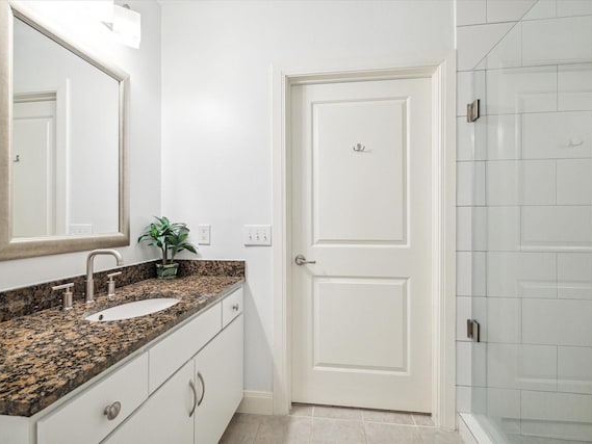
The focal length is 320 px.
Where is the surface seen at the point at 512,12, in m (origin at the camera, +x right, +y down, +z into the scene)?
(1.12, -1.08, 1.61)

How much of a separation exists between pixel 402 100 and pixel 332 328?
1.37 meters

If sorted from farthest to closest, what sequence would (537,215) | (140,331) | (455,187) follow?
(455,187) > (537,215) > (140,331)

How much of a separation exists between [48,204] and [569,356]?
1.90 metres

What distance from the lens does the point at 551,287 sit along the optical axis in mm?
1101

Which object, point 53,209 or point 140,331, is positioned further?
point 53,209

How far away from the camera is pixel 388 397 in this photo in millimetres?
1838

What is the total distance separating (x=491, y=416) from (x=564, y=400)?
1.86ft

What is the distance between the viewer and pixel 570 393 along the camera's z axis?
1008mm

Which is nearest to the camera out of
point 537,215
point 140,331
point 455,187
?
point 140,331

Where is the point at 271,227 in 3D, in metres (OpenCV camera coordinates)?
(-0.14, 0.03, 1.84)

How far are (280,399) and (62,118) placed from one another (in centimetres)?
174

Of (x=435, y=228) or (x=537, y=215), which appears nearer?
(x=537, y=215)

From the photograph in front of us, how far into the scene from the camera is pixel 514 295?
1339 mm

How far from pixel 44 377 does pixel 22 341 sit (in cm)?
32

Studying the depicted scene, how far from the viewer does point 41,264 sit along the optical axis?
1228 millimetres

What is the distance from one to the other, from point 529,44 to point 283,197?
1279 mm

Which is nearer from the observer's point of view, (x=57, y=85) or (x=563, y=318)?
(x=563, y=318)

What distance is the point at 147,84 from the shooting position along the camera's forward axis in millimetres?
1854

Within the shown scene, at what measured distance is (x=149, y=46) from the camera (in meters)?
1.87

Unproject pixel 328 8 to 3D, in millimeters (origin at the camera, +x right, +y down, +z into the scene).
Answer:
(182, -1186, 1776)

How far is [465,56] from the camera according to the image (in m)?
1.65

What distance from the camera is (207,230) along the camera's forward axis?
1.91 metres
